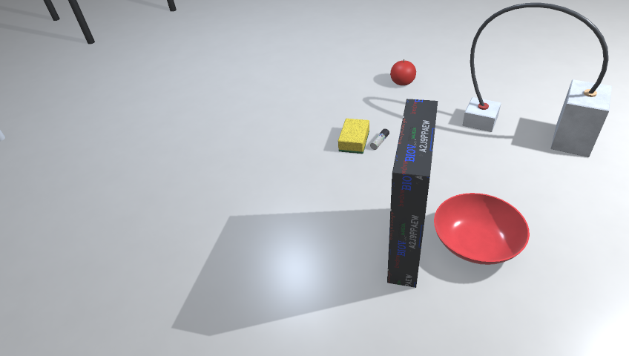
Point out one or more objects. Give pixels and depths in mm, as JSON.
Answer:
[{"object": "bowl", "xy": [481, 228], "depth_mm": 926}, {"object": "sponge", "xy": [354, 136], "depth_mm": 1138}]

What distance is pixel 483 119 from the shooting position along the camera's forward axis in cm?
114.7

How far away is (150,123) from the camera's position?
1325 millimetres

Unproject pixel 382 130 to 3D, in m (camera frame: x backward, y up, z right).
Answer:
(-1.178, 0.126, 0.179)

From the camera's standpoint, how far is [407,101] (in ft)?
2.604

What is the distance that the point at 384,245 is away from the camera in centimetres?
92.2

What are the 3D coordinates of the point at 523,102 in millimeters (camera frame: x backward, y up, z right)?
(-1244, 210, 583)

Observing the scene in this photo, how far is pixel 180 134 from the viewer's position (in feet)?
4.169

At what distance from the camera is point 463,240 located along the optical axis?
2.978ft

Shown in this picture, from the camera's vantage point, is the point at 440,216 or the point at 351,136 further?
the point at 351,136

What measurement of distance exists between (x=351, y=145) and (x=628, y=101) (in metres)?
0.773

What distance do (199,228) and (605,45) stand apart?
3.083ft

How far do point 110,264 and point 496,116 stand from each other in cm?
99.2

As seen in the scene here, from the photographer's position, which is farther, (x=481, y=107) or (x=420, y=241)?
(x=481, y=107)

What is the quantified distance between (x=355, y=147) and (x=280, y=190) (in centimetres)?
22.5

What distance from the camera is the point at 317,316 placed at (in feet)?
2.675

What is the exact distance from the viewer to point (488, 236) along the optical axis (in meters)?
0.911

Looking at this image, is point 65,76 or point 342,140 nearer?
point 342,140
